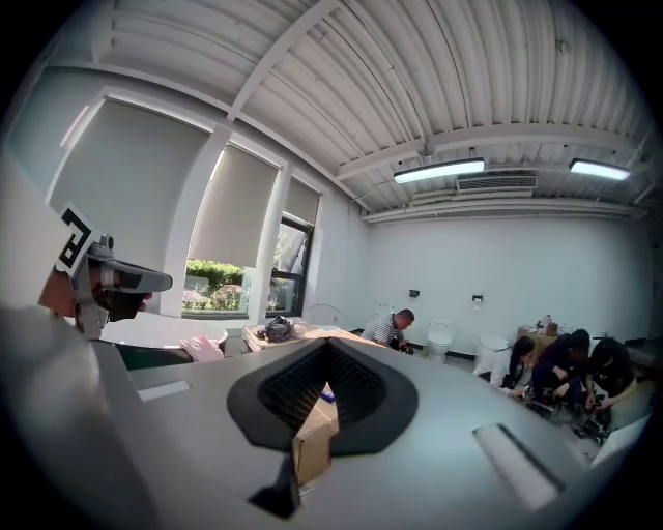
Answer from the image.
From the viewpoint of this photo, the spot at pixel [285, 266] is 93.1 inches away.
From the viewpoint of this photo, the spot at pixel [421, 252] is 107.2 inches away.
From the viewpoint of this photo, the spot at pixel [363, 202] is 114.5 inches away.
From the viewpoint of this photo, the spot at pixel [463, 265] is 85.6 inches away.
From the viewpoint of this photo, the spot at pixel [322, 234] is 93.9 inches away.
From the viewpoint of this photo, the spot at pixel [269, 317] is 82.0 inches away.
